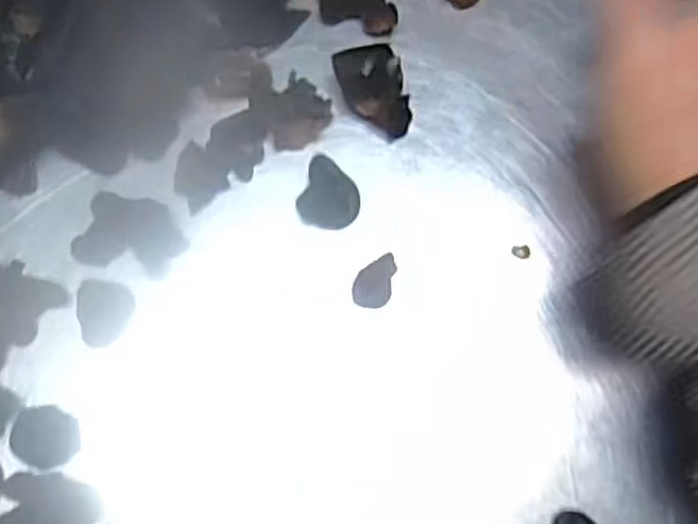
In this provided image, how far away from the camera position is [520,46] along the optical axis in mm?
447

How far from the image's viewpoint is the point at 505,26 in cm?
45.0

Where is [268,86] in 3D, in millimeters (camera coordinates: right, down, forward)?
(-44, -93, 432)

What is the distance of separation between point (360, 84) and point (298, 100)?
0.04 meters

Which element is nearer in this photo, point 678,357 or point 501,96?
point 678,357

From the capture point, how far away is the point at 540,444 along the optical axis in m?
0.41

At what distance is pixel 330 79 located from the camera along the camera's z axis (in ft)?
1.44

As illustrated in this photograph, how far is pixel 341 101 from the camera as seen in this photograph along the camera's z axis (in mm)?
438

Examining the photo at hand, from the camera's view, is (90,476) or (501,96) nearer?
(90,476)

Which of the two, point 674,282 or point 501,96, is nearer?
point 674,282

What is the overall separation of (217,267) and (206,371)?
55 mm

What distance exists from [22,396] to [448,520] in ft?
0.73

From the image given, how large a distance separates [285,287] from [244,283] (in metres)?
0.02

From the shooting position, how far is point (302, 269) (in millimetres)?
431

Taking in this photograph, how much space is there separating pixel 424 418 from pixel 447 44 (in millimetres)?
200

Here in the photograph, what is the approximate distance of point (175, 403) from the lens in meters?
0.41

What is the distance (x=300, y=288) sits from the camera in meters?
0.43

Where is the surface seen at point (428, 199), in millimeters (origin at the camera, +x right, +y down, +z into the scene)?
(41, -33, 436)

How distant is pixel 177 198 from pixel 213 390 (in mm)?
102

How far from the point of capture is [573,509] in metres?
0.40

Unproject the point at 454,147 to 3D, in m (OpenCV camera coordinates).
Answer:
(0.055, -0.060, 0.438)
